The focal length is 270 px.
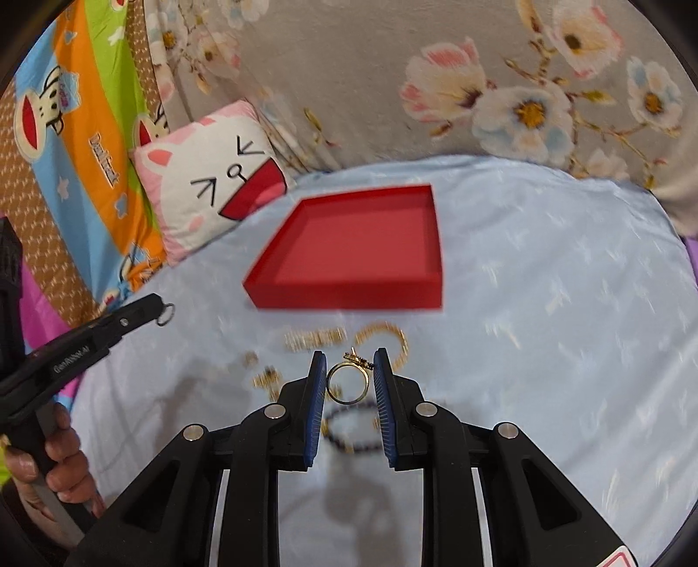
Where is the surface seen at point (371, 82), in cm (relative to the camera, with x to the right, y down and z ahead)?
(4.2, -42.5, 42.1)

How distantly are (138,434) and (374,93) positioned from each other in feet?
2.334

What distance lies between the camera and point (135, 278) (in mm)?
503

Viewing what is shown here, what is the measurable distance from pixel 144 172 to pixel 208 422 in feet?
2.000

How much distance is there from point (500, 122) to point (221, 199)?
0.614 metres

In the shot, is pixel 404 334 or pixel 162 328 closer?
pixel 404 334

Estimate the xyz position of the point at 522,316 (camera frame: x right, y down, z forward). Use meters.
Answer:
(0.189, 0.025, 0.253)

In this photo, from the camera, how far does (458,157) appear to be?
488mm

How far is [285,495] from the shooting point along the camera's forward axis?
179mm

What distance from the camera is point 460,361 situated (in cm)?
23.9

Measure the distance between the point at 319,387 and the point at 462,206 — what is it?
0.428 metres

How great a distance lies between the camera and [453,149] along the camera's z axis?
49.7 cm

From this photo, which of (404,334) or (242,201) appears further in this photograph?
(242,201)

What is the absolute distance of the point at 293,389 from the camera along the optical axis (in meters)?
0.091

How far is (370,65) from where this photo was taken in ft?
1.271

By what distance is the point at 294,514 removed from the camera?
0.542 feet

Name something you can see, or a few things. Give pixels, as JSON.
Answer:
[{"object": "gold ring", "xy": [348, 383]}, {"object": "dark bead bracelet", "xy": [349, 432]}, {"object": "pearl bracelet", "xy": [315, 338]}]

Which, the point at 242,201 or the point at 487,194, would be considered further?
the point at 242,201
